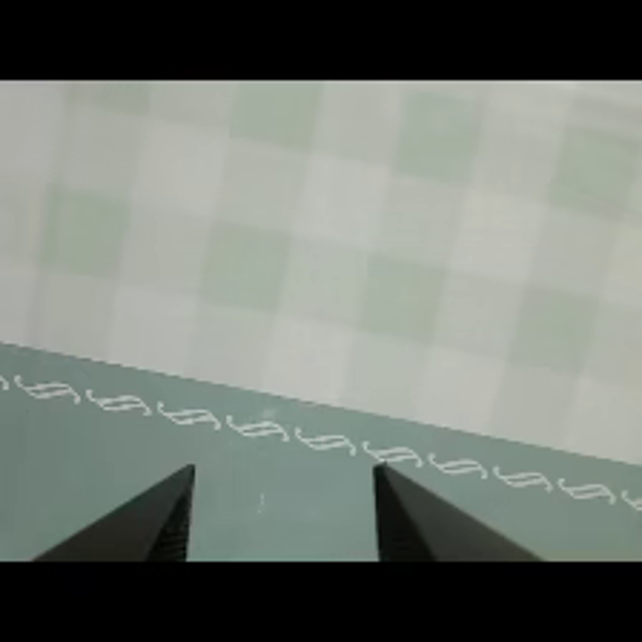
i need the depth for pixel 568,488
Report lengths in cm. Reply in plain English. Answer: 34.4cm.
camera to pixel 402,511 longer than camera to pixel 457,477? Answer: No.
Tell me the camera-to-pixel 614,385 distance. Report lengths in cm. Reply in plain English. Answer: Close to 33.7cm.
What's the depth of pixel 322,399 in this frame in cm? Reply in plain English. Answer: 33.3cm or so.
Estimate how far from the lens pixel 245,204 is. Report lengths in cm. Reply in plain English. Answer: About 31.9cm from the camera.
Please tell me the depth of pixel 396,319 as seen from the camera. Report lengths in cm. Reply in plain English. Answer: It's about 32.9cm away.
